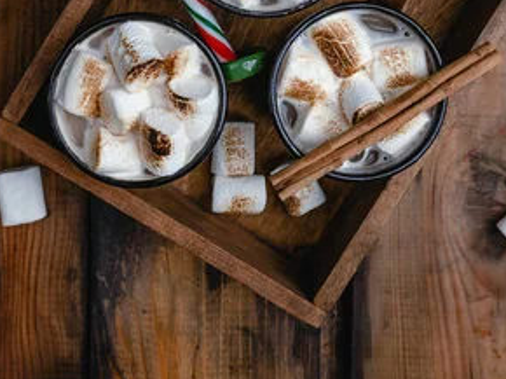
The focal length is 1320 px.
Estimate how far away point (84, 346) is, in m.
0.691
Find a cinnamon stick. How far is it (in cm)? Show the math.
Position in the image: (386, 119)
Opposite edges: (274, 189), (496, 51)
Apparent span = √((496 - 274)² + (189 - 51)²) = 261 px
True span ≈ 11.9 cm
Distance from the camera = focal length × true span / apparent span = 1320 × 11.9 / 261 = 60.2 cm
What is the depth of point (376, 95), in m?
0.606
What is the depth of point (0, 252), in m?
0.689
